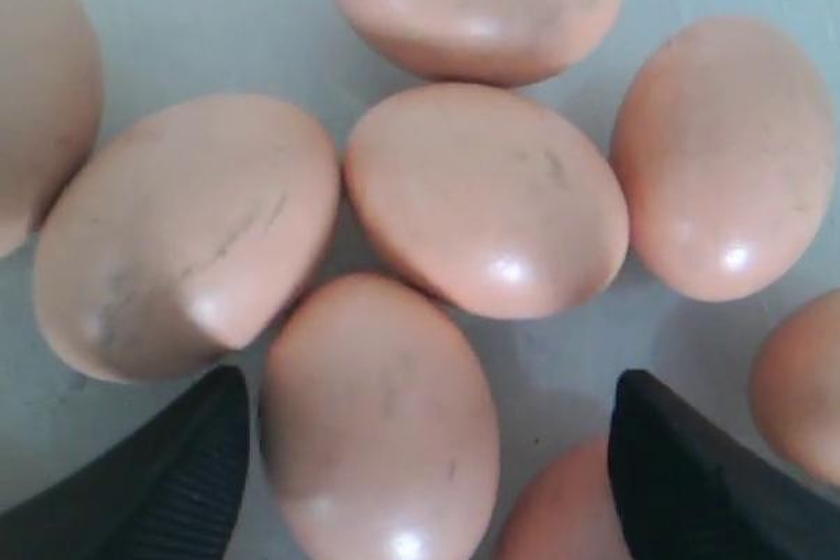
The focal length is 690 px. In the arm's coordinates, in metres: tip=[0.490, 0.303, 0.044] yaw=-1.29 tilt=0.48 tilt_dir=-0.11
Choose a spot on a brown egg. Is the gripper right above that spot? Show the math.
Brown egg: at (380, 414)
Going straight down, the gripper lands at: (441, 415)
Offset right in the picture ≈ -0.013 m
Offset up in the picture ≈ 0.003 m
Picture right, in the arm's axes = (cos(yaw), sin(yaw)) = (cos(-1.29), sin(-1.29)) = (0.277, -0.961)
Picture up, in the arm's axes = (-sin(yaw), cos(yaw)) = (0.961, 0.277)
Move = offset right × picture right + offset up × picture up = -0.013 × (0.277, -0.961) + 0.003 × (0.961, 0.277) = (-0.001, 0.013) m
Goal = tip + move = (0.490, 0.303) + (-0.001, 0.013) = (0.489, 0.316) m
Length of the move = √((-0.001)² + 0.013²) = 0.013 m
Lined up (within 0.02 m)? 0.013 < 0.02, so yes
